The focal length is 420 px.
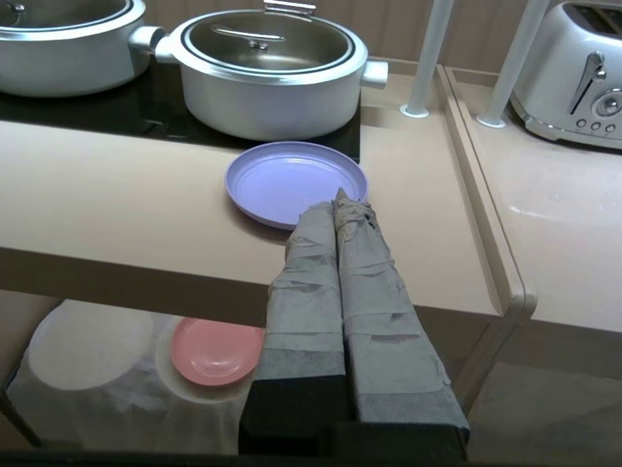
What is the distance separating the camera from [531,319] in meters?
0.460

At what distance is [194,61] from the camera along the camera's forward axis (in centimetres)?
60.7

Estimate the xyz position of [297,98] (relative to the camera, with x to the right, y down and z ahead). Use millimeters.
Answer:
(-21, -198, 614)

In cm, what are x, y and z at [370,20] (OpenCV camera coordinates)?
(12.6, -45.5, 89.1)

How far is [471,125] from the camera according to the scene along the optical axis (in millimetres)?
720

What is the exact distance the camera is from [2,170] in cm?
56.6

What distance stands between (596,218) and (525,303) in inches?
10.22

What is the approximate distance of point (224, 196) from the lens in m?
0.563

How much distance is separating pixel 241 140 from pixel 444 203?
33.0cm

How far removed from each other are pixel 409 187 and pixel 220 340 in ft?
1.630

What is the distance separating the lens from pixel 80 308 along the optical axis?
2.908 ft

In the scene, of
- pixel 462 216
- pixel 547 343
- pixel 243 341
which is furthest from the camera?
pixel 243 341

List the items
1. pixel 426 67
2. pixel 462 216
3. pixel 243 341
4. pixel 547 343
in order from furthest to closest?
1. pixel 243 341
2. pixel 426 67
3. pixel 462 216
4. pixel 547 343

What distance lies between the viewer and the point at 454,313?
0.458 m

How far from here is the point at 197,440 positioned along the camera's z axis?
79.1 cm

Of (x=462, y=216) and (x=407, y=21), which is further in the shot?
(x=407, y=21)

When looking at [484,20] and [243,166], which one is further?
[484,20]

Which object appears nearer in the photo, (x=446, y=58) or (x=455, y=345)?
(x=455, y=345)

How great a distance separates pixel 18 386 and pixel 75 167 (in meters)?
0.488

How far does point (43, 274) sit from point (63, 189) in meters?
0.123

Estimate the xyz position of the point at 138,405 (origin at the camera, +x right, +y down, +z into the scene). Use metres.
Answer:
(-0.328, 0.327, 0.778)

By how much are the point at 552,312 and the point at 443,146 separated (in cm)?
34.2

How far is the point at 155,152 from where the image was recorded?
62.9 cm
